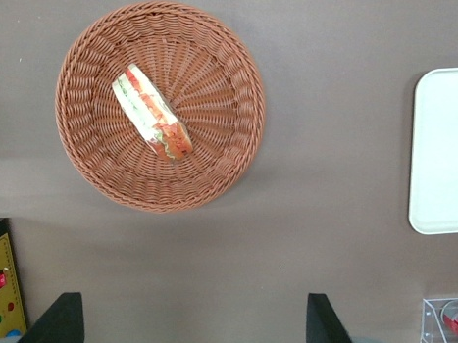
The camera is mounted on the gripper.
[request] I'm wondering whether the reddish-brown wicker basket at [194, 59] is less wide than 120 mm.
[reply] No.
